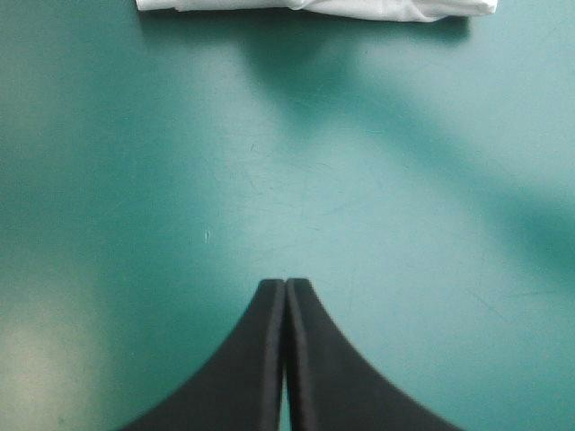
Question: What's the distance from my viewpoint to the spot at pixel (460,414)?
Answer: 28.4 centimeters

Question: For the spot at pixel (230,77) and the spot at pixel (278,307), whose distance to the camera is larger?
Answer: The spot at pixel (230,77)

Question: From the camera, how far is the spot at pixel (282,134)?
Answer: 31.6 centimeters

Question: Distance from the spot at pixel (230,77) to the spot at pixel (482,291)?
Answer: 23.0 centimeters

